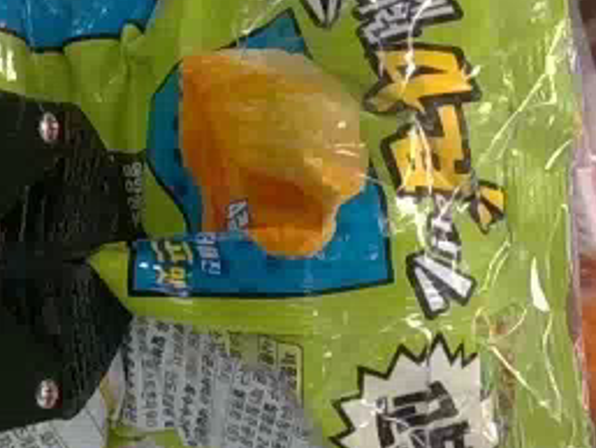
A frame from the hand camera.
Guess how far the surface at (355,240) is from the lens. Answer in mm.
Answer:
145 mm
is the surface at (349,63) closer than 300 mm to the camera
True or false?
Answer:
true
For this image, determine the depth of the surface at (376,249). Answer in mm.
Answer:
146 mm
Guess how far the surface at (332,152) is from the lens. Answer in mm.
Answer:
147 mm
